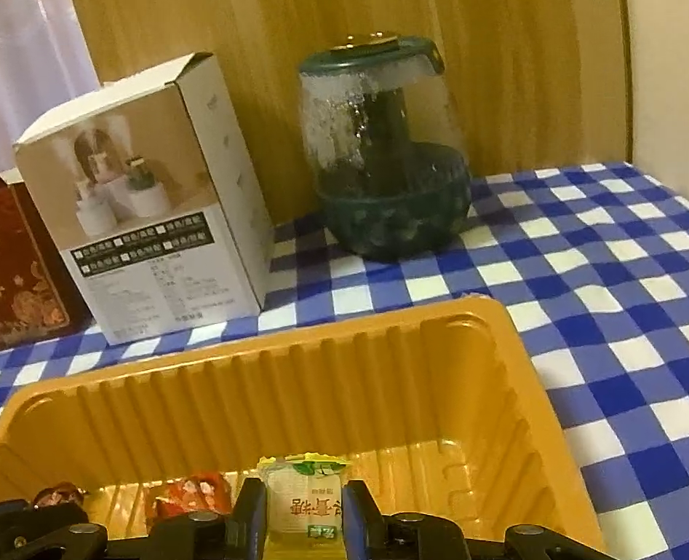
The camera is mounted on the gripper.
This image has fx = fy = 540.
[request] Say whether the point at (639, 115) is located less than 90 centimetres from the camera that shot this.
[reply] yes
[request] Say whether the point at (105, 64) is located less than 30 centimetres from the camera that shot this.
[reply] no
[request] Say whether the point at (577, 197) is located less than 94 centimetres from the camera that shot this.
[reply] yes
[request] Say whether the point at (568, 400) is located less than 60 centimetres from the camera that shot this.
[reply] yes
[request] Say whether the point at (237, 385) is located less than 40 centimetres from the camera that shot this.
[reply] yes
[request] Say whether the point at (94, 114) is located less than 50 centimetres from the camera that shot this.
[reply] yes
